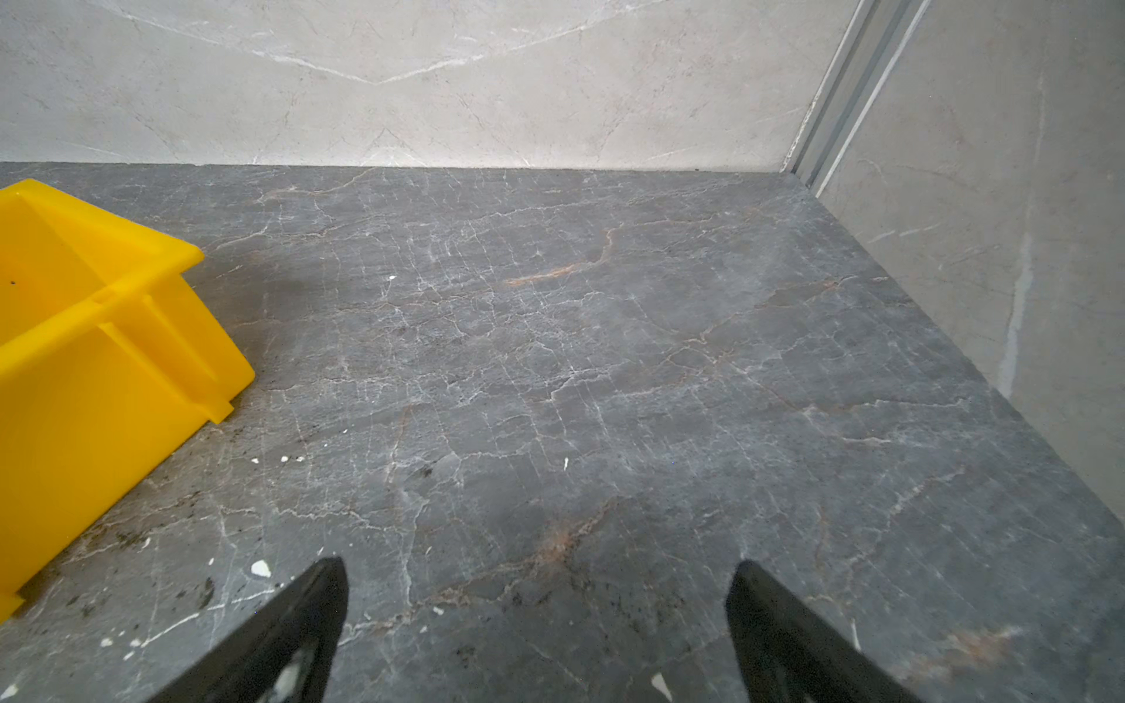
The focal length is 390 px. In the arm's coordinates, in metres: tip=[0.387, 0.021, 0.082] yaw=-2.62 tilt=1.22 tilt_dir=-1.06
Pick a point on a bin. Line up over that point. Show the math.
Bin: pixel (123, 364)
Going straight down, the gripper lands at: (533, 636)
Error right in the image ≈ -0.162 m
Error up in the image ≈ 0.075 m
Image right, in the arm's axes = (cos(yaw), sin(yaw)) = (cos(-2.62), sin(-2.62)) = (-0.867, -0.498)
Image up, in the arm's axes = (-sin(yaw), cos(yaw)) = (0.498, -0.867)
Move = error right · image right + error up · image up = -0.162 · (-0.867, -0.498) + 0.075 · (0.498, -0.867) = (0.178, 0.016) m
Goal = tip + move = (0.387, 0.021) + (0.178, 0.016) = (0.565, 0.037) m
Distance to move = √(0.178² + 0.016²) = 0.179 m
Lined up before moving (within 0.02 m)? 0.179 ≥ 0.02, so no
